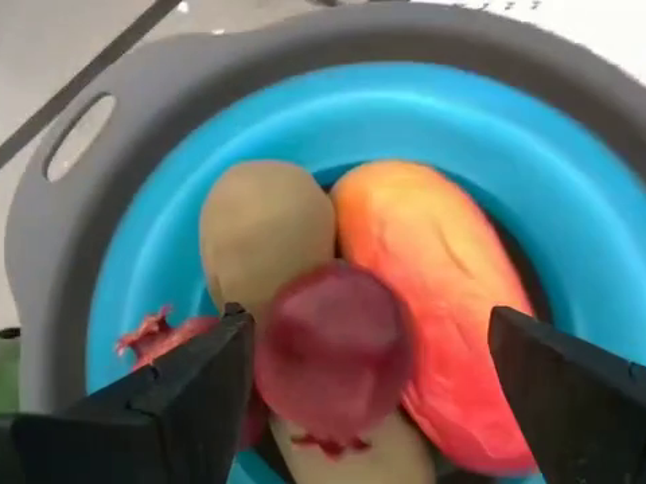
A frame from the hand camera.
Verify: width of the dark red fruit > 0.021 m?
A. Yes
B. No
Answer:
A.
